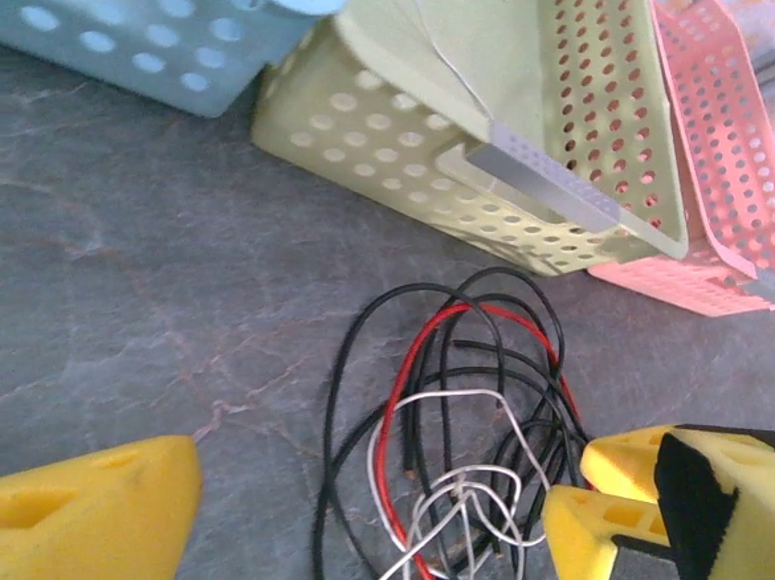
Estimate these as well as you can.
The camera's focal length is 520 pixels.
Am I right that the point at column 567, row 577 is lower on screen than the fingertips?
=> yes
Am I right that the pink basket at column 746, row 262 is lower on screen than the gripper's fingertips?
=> no
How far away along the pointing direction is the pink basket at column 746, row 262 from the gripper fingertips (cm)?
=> 21.0
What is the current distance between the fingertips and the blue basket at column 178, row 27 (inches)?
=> 5.5
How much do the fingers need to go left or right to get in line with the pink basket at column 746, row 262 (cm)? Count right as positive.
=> 19.0
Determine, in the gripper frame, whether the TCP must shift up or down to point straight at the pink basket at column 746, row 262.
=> down
